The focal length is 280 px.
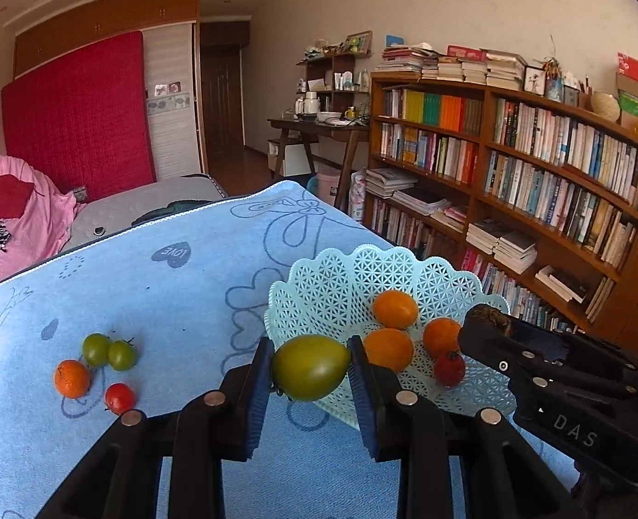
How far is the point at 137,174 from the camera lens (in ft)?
7.97

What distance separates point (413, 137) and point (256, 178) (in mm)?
2202

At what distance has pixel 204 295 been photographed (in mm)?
307

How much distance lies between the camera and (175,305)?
11.49 inches

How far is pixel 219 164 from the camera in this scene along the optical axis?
3975mm

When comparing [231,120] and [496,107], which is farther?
[231,120]

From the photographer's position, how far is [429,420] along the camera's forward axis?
2.62 inches

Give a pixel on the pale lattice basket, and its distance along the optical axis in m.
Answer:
[350, 272], 0.290 m

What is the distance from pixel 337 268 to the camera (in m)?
0.28

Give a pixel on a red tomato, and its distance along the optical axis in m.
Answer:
[120,398], 0.169 m

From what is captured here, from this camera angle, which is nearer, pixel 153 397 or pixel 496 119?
pixel 153 397

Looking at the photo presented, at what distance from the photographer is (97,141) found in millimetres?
2020

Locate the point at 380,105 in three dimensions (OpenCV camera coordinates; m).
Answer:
(0.401, -0.999, 1.618)

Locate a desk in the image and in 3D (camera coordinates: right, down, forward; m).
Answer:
[318,130], at (-0.001, -0.899, 1.827)

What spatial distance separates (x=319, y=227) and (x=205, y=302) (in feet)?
0.71

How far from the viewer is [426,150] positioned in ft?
4.79

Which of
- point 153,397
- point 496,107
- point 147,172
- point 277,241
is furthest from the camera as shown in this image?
point 147,172

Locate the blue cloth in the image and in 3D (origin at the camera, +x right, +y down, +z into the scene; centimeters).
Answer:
[175,300], at (-16.7, 4.7, 29.8)

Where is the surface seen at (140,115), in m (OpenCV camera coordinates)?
(-1.794, -1.497, 2.191)

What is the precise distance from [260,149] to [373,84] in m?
3.30

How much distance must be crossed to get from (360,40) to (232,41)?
3342 millimetres

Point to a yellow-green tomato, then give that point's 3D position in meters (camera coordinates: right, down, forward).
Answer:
(311,367), at (-0.003, 0.040, 0.100)
